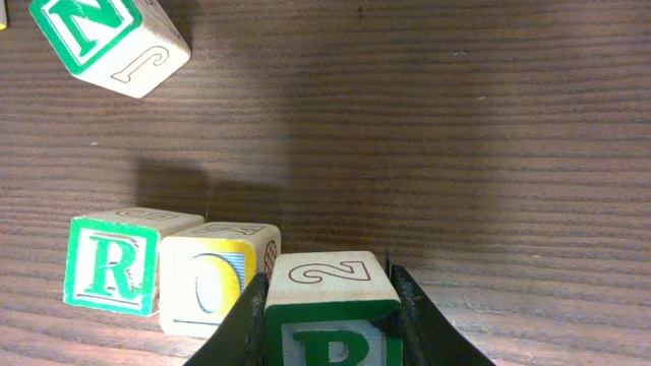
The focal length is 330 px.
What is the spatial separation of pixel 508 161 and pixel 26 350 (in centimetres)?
20.3

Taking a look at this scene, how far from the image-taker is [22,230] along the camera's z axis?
135 mm

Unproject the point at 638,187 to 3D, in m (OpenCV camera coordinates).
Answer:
(0.106, 0.002, 0.110)

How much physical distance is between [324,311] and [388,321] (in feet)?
0.045

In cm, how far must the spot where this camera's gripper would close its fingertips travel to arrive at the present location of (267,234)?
2.9

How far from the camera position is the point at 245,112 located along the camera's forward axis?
0.125 m

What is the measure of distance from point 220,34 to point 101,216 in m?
0.077

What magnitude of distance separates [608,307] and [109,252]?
0.536ft

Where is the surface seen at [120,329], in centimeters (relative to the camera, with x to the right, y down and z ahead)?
(-8.1, 6.0, 13.1)

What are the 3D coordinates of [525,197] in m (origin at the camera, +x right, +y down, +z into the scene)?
(0.071, 0.006, 0.114)

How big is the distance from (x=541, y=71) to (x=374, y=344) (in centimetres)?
10.6

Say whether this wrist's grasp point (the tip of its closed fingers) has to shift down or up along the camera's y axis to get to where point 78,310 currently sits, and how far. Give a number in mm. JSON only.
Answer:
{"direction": "down", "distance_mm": 18}

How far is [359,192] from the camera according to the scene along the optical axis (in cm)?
12.0

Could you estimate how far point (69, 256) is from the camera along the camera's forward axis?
0.099 m

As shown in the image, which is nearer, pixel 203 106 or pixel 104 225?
pixel 104 225

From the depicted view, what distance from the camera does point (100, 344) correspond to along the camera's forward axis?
132 millimetres

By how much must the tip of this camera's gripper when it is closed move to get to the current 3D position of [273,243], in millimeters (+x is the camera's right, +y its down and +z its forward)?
(-17, -14, 18)

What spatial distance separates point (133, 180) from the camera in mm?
130

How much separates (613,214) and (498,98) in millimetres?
55

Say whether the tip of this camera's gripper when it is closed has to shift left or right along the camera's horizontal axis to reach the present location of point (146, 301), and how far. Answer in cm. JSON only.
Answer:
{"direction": "left", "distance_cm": 5.2}

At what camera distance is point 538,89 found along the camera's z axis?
113mm

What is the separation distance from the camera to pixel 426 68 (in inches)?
4.61

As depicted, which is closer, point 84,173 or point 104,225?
point 104,225

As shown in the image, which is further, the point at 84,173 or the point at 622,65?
the point at 84,173

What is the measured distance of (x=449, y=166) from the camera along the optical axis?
11.7 cm
